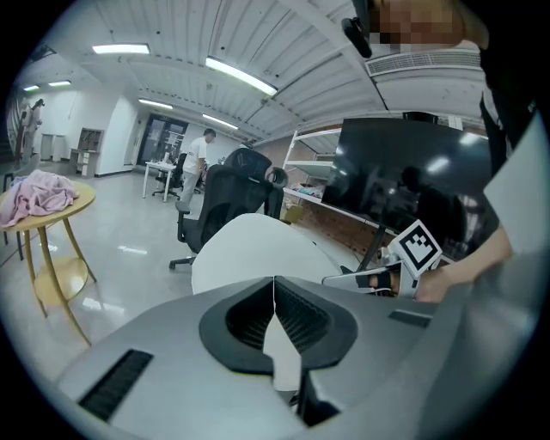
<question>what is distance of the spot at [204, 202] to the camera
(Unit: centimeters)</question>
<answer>Estimated at 72.1 centimetres.</answer>
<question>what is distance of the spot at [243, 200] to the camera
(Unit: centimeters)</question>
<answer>Estimated at 89.4 centimetres.</answer>
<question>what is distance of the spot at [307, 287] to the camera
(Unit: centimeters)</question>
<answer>Estimated at 8.4 centimetres.</answer>
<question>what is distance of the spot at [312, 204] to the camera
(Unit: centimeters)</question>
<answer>Estimated at 222.0 centimetres.</answer>
